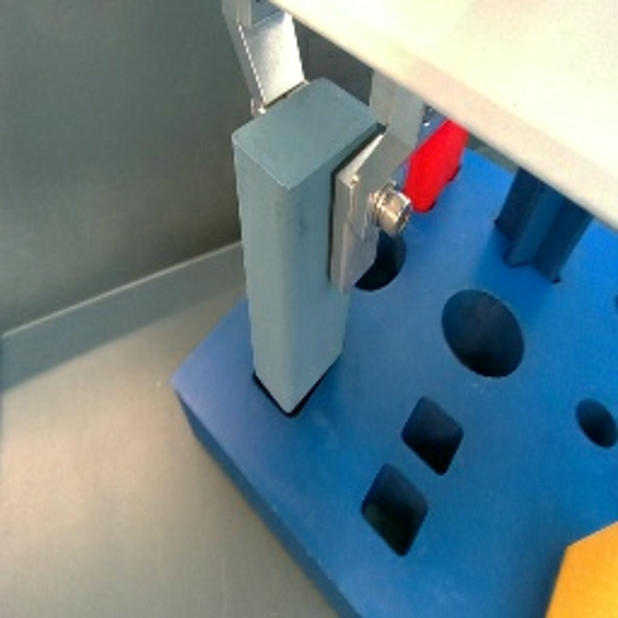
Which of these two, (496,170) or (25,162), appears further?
(496,170)

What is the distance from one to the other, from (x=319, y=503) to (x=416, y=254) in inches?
4.87

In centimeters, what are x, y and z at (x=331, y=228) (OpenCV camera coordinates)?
(1.0, -2.0, 12.6)

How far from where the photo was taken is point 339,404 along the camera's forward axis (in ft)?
0.59

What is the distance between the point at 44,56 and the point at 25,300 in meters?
0.12

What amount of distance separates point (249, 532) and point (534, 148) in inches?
7.47

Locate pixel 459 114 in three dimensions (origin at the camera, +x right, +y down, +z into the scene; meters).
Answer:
(0.030, -0.028, 0.071)

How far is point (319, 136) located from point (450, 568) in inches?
5.25

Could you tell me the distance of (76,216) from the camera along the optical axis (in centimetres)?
24.7

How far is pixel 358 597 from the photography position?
144 millimetres

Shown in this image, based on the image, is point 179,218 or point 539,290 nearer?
point 539,290

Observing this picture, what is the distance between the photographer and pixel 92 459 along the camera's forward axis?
0.722ft

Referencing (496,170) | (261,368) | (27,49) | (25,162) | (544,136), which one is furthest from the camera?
(496,170)

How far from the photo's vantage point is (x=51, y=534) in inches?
7.93

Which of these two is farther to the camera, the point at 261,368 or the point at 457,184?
the point at 457,184

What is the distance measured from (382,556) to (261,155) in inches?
4.89

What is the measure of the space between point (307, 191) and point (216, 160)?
180mm

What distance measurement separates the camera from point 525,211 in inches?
8.00

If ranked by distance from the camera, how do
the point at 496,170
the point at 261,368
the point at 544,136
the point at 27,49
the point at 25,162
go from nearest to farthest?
the point at 544,136, the point at 261,368, the point at 27,49, the point at 25,162, the point at 496,170

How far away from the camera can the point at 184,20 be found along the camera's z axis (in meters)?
0.23

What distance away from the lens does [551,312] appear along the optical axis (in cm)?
20.6

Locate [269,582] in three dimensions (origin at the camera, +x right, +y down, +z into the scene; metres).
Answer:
(-0.017, 0.105, 0.191)

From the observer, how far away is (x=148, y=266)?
0.920 feet
